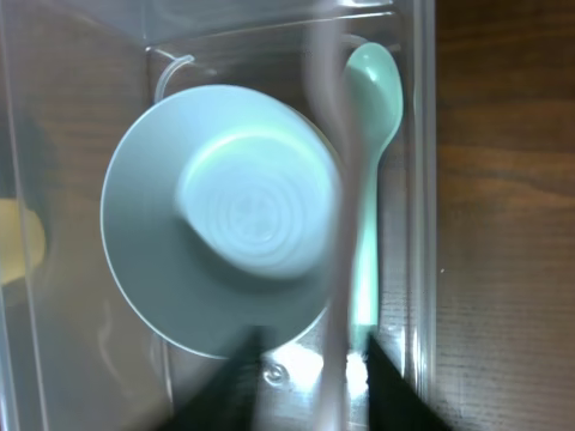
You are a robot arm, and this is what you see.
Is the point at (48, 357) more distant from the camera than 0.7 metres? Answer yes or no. No
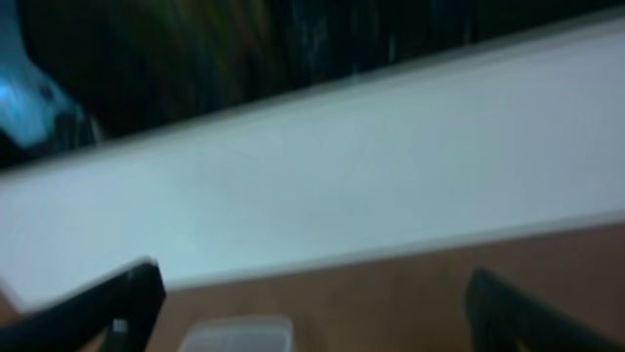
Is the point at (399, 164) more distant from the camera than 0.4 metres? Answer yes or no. Yes
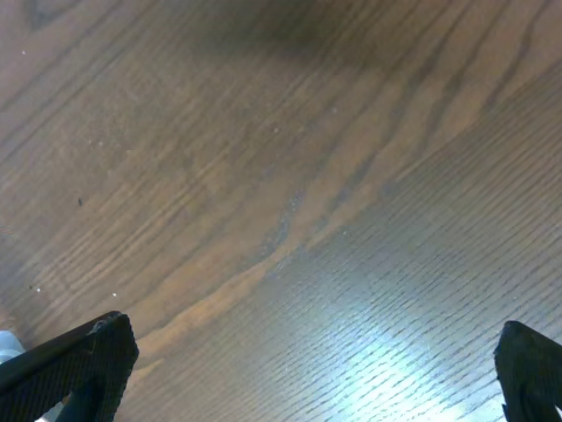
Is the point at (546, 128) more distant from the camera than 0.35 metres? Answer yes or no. No
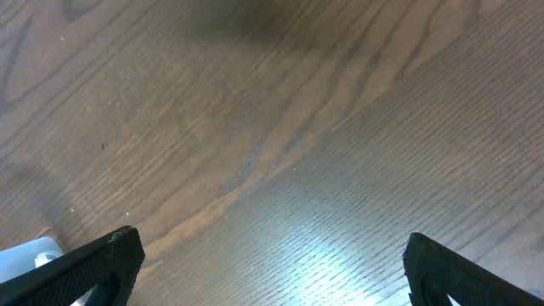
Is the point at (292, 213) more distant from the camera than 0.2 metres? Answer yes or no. Yes
